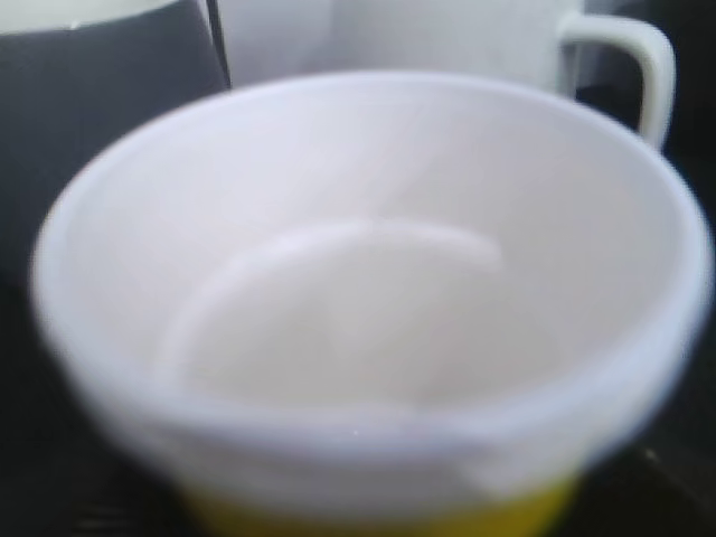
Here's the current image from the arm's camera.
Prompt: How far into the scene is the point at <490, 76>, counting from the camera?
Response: 16.3 cm.

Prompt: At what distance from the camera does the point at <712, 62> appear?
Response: 23.3 cm.

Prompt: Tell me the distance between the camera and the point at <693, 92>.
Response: 24.1 cm.

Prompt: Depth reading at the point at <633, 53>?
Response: 15.5 cm.

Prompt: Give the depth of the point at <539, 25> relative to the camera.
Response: 15.9 cm.

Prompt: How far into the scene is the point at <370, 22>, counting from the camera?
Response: 16.8 cm.

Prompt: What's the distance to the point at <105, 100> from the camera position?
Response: 13.9 cm.

